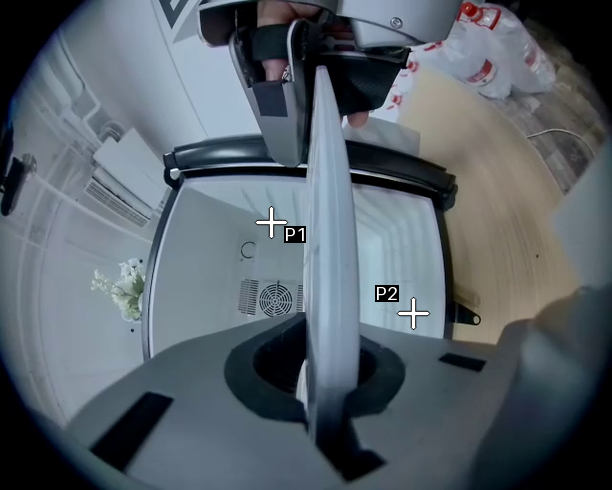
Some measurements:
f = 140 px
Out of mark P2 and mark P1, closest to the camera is mark P2.
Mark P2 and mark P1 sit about 32.3 centimeters from each other.
